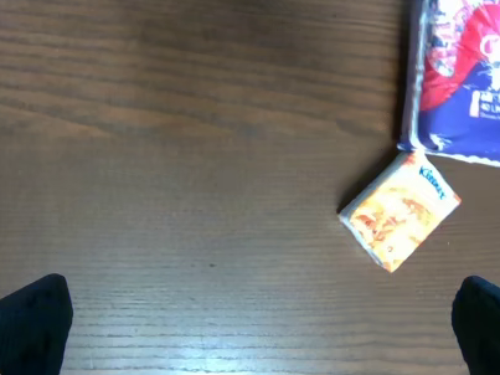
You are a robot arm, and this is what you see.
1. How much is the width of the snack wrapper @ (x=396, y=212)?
8 cm
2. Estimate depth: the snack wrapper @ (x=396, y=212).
28 cm
